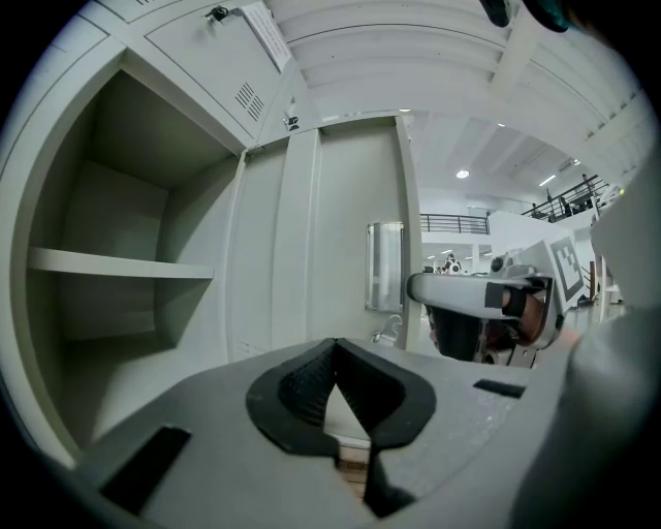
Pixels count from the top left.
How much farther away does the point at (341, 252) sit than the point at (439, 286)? 6 centimeters.
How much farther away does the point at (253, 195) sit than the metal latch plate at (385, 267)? 7 centimeters.
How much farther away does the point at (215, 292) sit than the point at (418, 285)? 12 centimeters.
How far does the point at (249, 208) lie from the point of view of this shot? 22 centimeters.
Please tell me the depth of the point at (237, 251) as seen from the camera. 22 centimeters.
